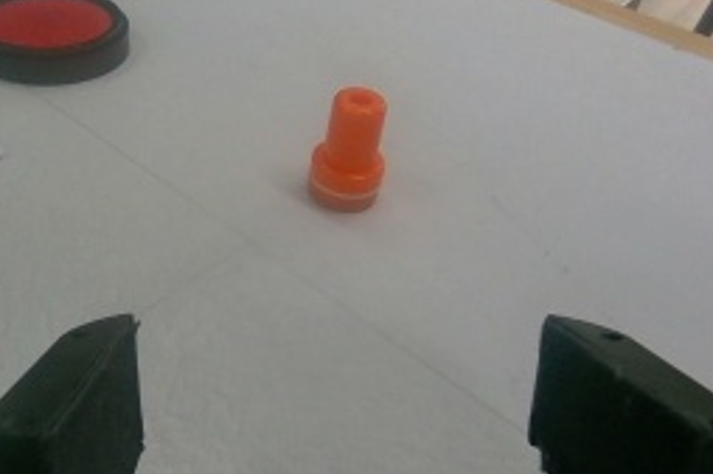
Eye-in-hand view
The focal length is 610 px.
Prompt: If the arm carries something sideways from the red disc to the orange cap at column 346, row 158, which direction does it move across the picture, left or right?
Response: right

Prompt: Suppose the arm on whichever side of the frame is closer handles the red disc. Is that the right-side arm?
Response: no

